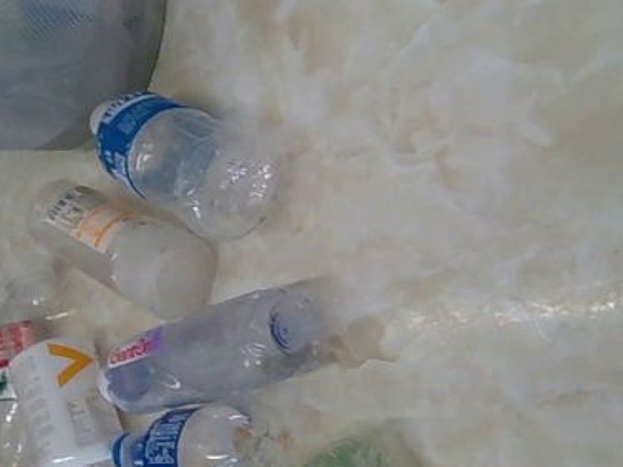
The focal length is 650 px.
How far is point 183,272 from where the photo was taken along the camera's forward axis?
41.4 cm

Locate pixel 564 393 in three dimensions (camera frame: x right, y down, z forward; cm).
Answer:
(11.3, 7.2, 29.2)

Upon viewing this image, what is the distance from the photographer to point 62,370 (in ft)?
1.569

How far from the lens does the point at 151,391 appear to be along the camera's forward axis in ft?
1.345

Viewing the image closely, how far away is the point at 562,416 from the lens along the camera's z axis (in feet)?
0.958

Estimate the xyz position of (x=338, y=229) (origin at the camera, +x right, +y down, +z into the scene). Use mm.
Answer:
(15, -2, 370)

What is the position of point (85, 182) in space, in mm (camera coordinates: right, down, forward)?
(-187, -42, 536)

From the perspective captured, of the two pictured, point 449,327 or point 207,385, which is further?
point 207,385

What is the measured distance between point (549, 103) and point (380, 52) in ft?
0.319

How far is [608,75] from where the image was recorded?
0.279m

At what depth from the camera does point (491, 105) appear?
0.312 meters

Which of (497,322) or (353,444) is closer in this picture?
(497,322)

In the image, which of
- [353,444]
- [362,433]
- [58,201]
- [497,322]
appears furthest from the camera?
[58,201]

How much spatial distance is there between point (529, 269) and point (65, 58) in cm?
30.9

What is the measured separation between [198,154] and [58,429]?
0.783ft

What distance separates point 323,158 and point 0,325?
0.323m

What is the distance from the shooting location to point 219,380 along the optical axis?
37.3 centimetres

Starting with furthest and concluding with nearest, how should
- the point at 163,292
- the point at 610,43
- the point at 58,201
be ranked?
the point at 58,201 > the point at 163,292 > the point at 610,43

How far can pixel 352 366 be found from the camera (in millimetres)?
366

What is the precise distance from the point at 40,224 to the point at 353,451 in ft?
0.946

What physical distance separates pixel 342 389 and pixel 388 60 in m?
0.183

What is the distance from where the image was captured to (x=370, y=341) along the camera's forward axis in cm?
35.8

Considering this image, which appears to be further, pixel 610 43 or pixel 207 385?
pixel 207 385
